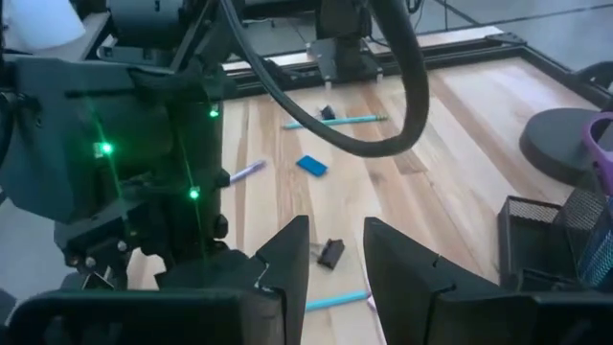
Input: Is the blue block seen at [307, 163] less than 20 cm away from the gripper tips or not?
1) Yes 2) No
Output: 2
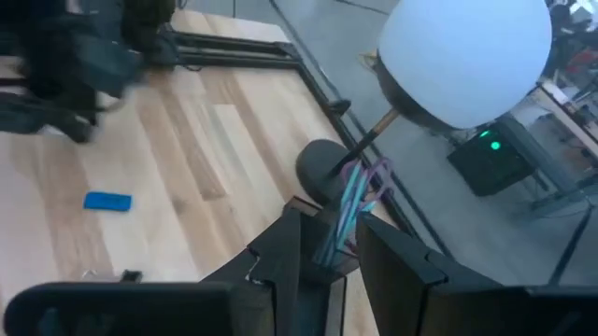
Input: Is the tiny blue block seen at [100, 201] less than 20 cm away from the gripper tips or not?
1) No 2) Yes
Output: 1
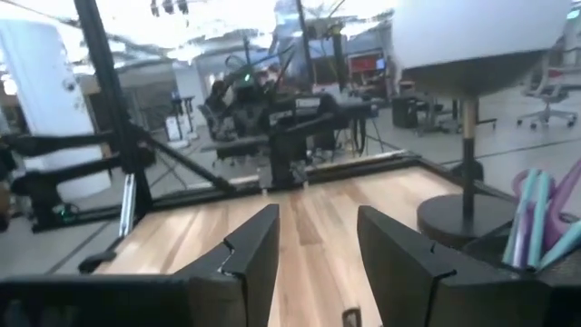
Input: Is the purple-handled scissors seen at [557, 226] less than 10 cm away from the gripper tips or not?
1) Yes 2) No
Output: 2
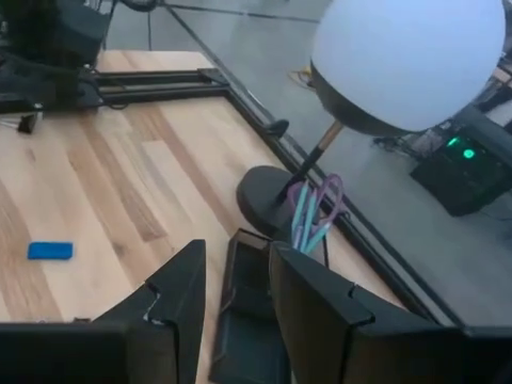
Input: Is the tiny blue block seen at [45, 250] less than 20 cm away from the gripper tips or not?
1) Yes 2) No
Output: 2
